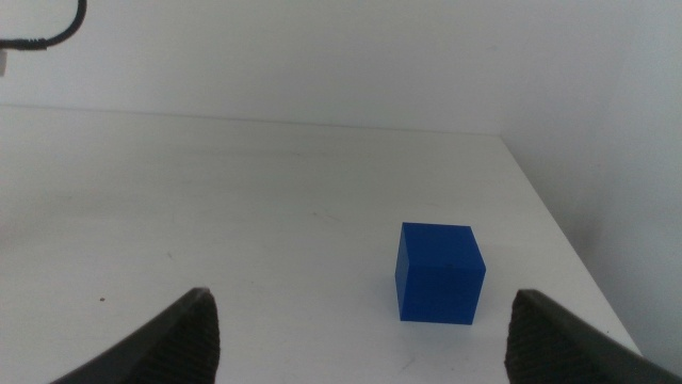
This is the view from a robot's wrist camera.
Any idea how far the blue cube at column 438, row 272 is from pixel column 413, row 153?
29.9 centimeters
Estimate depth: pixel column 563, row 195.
70.2 centimeters
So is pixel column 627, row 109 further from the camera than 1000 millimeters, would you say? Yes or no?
No
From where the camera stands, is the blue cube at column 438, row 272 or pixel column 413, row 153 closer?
The blue cube at column 438, row 272
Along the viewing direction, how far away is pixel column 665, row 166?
51.4 centimeters
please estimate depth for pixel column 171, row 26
59.6 centimeters
